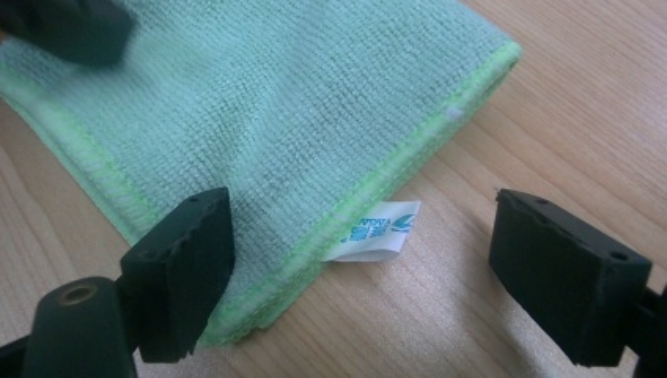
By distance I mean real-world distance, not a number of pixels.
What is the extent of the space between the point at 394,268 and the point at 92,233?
0.098 metres

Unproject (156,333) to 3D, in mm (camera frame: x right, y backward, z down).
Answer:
(-32, -61, 26)

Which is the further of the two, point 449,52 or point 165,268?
point 449,52

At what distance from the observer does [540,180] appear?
0.367 ft

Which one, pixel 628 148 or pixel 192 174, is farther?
pixel 628 148

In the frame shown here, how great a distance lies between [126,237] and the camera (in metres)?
0.095

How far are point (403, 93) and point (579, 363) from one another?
70 millimetres

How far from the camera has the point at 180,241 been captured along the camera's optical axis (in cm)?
6.4

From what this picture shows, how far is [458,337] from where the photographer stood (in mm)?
94

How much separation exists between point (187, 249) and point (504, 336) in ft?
0.280

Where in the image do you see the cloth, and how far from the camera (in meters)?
[260,103], 0.096 meters

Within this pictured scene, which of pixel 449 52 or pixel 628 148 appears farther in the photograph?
pixel 628 148

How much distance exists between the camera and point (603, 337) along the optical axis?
0.200ft

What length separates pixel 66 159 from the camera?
10.8cm

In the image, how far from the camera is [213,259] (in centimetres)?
7.5

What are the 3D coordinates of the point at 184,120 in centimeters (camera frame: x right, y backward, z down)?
(-4.1, -9.5, -1.9)

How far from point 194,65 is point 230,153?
3.0cm

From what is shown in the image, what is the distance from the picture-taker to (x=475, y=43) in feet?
0.296
